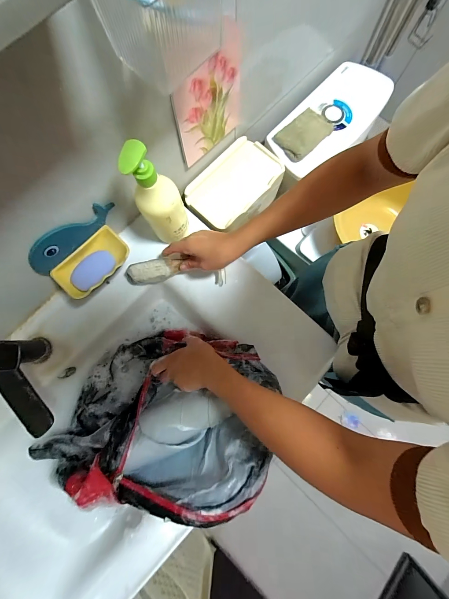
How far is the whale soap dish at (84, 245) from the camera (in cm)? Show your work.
Opposite edges: (28, 258), (114, 205)
Actual size ≈ 17.3 cm
Size in the image = √((114 − 28)² + (258 − 205)²) = 101 px
Focal length ≈ 250 px
Distance = focal length × actual size ÷ size in the image = 250 × 17.3 ÷ 101 = 42.8 cm
